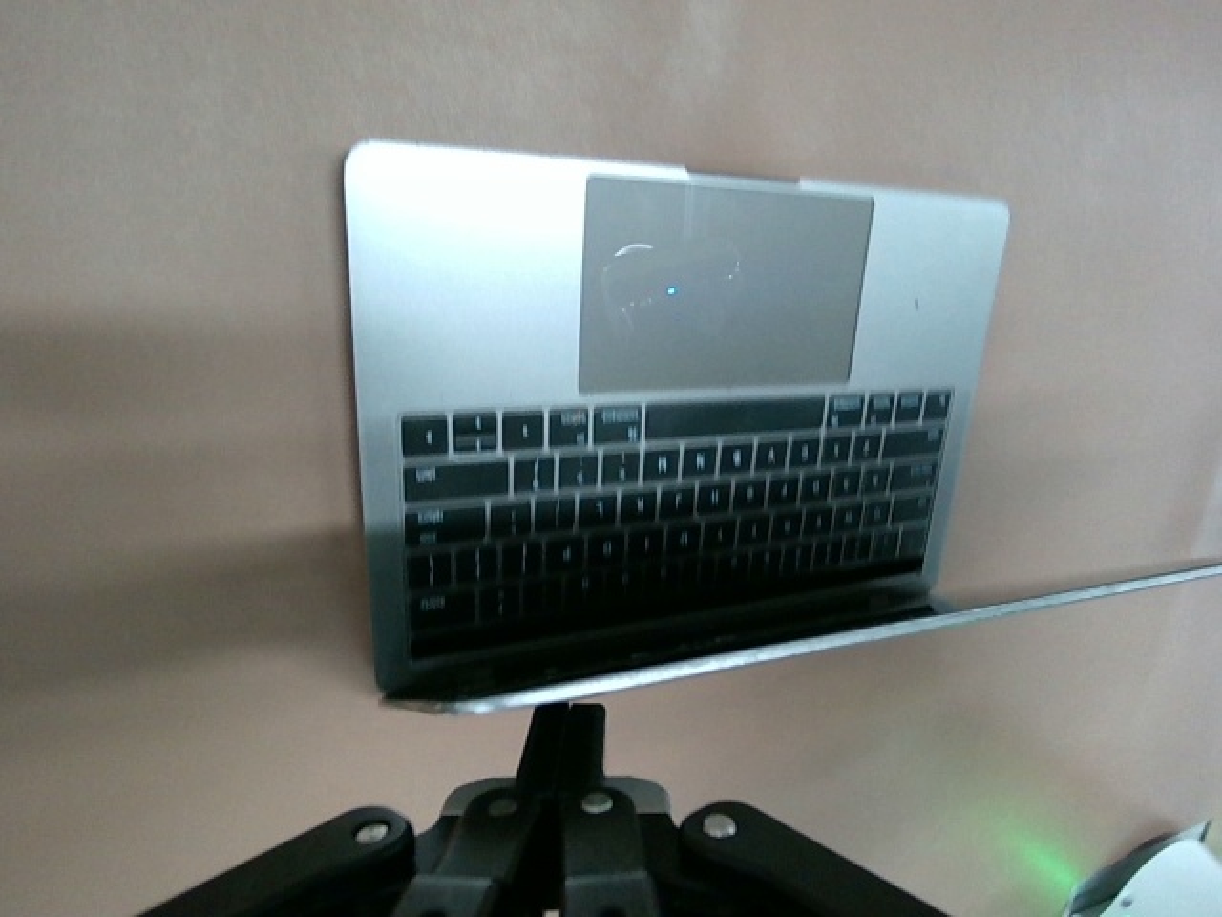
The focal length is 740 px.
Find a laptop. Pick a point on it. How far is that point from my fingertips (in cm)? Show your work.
Where the fingertips would meet: at (570, 746), depth ≈ 16.4 cm
Laptop: at (663, 396), depth ≈ 31.8 cm
Forward = object depth - fingertip depth = 31.8 - 16.4 = 15.4 cm
Right of the fingertips ≈ 3.0 cm
Down from the fingertips ≈ -9.2 cm
Straight-line distance = √(forward² + right² + down²) = √(15.4² + 3.0² + (-9.2)²) = 18.2 cm
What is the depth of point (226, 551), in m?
0.272
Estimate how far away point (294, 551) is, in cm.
28.2
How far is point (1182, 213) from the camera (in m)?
0.417
